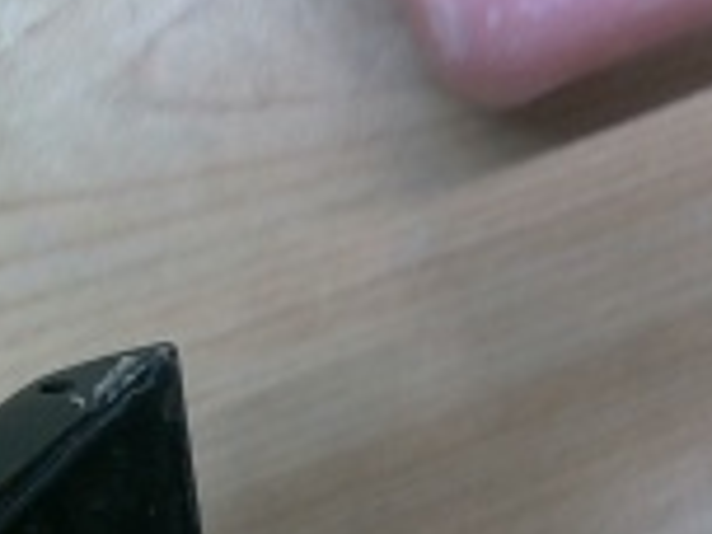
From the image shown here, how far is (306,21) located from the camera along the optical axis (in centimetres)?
12.4

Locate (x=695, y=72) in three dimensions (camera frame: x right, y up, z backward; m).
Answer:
(0.041, 0.024, -0.120)

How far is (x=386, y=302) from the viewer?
0.411 feet

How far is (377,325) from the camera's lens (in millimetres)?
126

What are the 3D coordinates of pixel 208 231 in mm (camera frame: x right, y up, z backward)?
(-16, 4, -127)

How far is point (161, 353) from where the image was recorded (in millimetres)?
91

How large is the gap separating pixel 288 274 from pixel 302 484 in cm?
2.6

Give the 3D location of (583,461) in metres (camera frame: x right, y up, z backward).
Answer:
(0.028, -0.024, -0.124)

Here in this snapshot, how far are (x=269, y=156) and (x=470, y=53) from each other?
3.6 centimetres

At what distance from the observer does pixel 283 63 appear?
125 millimetres

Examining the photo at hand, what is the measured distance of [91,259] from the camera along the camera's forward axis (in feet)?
0.421

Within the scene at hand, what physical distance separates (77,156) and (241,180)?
0.018m

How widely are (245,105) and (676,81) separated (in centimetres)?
5.1

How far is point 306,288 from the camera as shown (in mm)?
126

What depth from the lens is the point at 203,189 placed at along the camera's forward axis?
127 mm

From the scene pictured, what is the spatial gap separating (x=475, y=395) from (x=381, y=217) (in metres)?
0.024

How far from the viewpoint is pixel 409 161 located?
12.4cm
